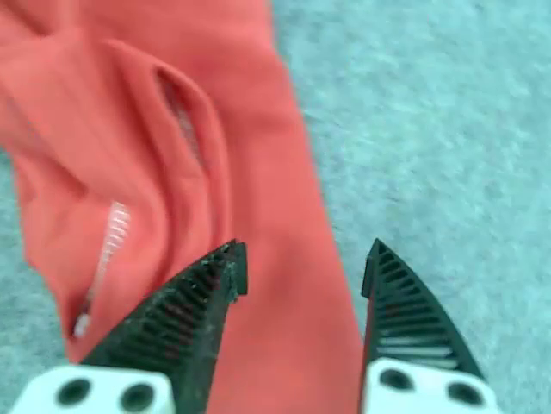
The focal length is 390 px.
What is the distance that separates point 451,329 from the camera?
8.9cm

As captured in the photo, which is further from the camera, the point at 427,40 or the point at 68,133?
the point at 427,40

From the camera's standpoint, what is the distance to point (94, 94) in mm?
133

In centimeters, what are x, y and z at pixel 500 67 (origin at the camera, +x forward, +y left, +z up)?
(17.1, -10.0, 5.9)

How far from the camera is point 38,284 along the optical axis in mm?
170

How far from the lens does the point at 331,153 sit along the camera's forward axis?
17.1cm

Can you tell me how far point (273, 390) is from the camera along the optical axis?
200mm

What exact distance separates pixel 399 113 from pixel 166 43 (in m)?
0.099

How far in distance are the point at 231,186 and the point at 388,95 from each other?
0.254 ft

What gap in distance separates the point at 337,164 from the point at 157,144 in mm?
77

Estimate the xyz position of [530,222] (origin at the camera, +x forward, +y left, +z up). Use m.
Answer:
(0.199, -0.132, -0.011)

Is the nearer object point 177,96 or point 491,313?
point 177,96

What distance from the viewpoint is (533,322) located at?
8.71 inches

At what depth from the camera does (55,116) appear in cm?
13.2

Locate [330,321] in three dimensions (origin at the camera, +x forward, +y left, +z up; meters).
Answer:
(0.192, -0.029, -0.058)

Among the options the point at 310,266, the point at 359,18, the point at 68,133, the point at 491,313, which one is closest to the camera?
the point at 68,133

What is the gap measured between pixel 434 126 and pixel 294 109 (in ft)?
0.218

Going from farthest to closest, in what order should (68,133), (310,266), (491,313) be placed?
(491,313) → (310,266) → (68,133)

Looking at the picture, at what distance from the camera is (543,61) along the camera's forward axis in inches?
6.83

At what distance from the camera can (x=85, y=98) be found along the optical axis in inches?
5.21

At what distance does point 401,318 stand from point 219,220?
0.084 meters

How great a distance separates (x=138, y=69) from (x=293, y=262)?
10.1cm
